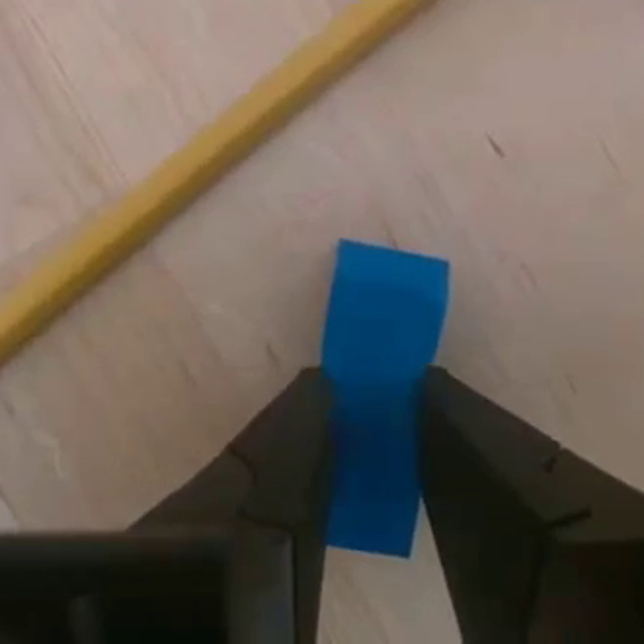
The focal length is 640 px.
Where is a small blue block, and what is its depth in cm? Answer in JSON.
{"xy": [391, 283], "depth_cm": 10.1}
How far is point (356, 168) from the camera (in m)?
0.104
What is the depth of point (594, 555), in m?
0.054
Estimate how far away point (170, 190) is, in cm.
10.3
